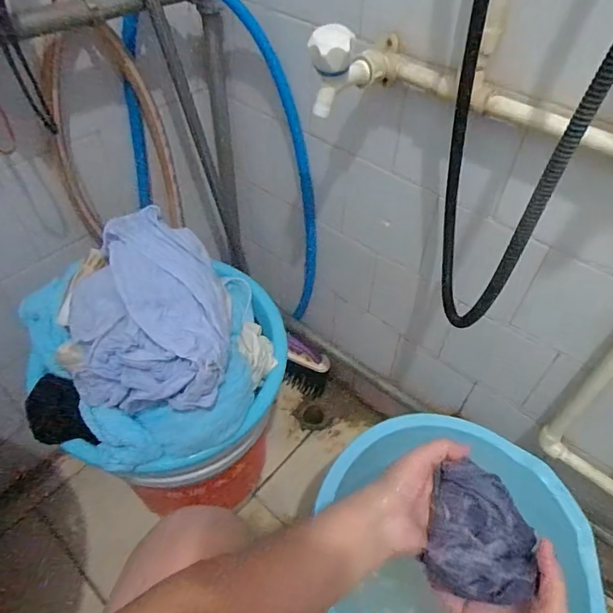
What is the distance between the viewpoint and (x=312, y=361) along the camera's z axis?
1.037 m

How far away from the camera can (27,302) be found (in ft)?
2.132

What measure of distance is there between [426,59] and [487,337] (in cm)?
39.8

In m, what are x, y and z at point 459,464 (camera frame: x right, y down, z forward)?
(0.143, 0.147, 0.429)

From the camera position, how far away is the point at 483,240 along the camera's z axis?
593 mm

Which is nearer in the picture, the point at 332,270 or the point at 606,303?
the point at 606,303

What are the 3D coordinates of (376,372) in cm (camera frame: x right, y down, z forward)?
(14.4, 13.5, 94.6)

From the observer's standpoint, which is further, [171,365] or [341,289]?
[341,289]

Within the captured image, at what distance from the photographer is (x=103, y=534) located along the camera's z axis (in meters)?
1.007

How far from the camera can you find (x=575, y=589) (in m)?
0.544

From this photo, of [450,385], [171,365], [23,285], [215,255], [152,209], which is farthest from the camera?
[215,255]

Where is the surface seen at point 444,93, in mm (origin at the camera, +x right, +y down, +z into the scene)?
(146, -226, 486)

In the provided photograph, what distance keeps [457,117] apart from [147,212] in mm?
377

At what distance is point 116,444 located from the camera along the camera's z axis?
0.549m

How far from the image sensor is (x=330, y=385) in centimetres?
110.5

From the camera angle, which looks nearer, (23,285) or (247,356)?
(247,356)

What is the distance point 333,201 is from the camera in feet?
2.438

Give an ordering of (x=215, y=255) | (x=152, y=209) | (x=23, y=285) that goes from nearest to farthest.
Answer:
(x=152, y=209), (x=23, y=285), (x=215, y=255)

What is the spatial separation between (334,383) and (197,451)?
22.42 inches

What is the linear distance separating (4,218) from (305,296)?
0.522m

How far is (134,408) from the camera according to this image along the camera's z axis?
529 millimetres

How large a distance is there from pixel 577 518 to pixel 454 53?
1.869 ft

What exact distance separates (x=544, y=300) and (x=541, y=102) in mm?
249
